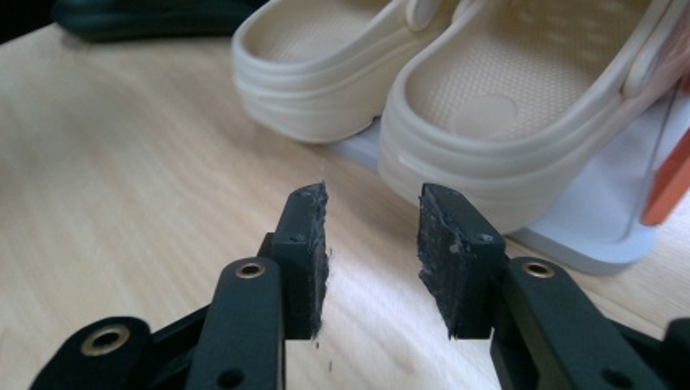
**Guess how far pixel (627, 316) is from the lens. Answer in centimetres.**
14.8 centimetres

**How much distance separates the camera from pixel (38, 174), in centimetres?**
23.5 centimetres

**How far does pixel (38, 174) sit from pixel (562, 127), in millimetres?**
304 millimetres

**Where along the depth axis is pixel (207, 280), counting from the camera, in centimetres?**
17.7 centimetres

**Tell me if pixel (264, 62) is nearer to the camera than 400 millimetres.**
yes

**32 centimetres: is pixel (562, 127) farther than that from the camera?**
no

